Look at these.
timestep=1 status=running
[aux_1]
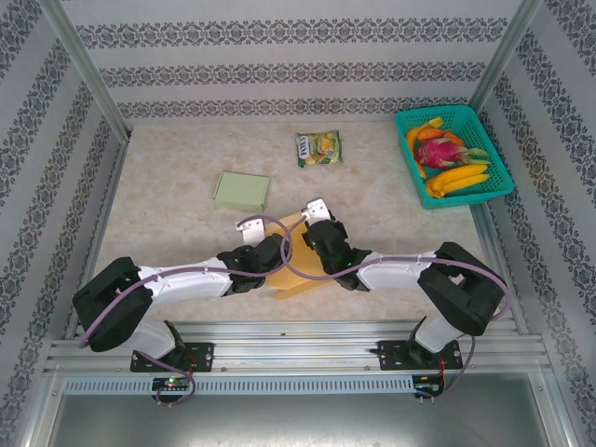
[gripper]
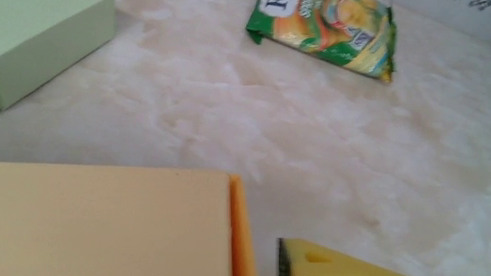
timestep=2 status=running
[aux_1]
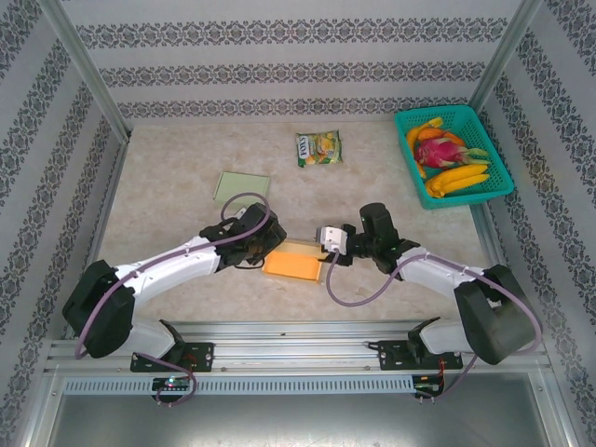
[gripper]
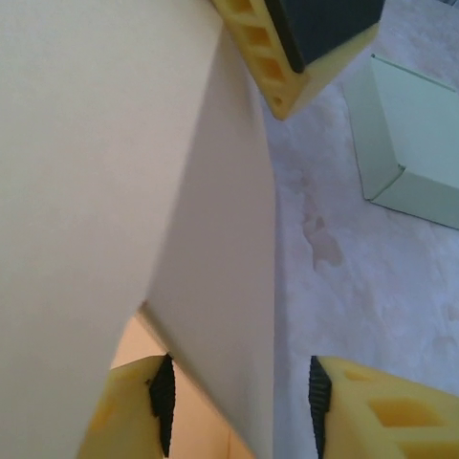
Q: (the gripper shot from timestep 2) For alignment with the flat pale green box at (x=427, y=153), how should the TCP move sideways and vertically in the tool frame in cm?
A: Right 14.7 cm, up 0.1 cm.
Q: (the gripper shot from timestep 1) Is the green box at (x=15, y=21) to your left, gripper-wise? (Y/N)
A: Y.
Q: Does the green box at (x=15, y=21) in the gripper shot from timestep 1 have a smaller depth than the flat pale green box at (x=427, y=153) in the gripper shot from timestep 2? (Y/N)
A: Y.
